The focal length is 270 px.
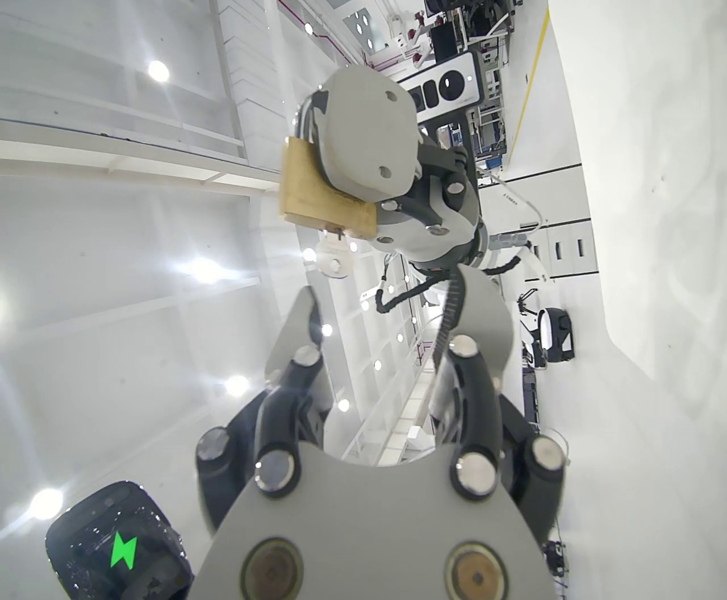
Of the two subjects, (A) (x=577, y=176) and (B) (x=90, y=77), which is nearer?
(A) (x=577, y=176)

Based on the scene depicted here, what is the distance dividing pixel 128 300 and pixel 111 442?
4.435ft

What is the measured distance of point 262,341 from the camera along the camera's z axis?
4.010 metres

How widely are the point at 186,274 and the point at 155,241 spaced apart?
1.527ft

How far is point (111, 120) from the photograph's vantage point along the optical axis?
2.503 metres

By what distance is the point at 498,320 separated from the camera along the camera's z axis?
104 millimetres

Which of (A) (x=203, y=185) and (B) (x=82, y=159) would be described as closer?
(B) (x=82, y=159)

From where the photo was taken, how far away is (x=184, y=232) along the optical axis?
317.3 cm

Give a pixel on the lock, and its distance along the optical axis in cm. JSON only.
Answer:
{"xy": [306, 182], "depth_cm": 13.1}

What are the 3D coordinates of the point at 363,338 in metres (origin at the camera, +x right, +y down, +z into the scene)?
(-0.020, 1.144, 5.784)

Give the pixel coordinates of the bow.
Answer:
(334, 267)

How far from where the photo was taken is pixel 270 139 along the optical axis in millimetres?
3981

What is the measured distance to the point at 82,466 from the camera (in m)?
2.084

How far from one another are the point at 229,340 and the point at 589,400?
415.7cm

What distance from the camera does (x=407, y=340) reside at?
729.1 cm

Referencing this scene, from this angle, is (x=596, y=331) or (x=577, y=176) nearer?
(x=577, y=176)

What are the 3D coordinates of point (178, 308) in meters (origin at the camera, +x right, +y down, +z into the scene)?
(-2.135, 0.283, 3.024)

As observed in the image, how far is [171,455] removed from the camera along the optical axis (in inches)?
109.30

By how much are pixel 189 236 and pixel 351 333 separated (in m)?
3.301
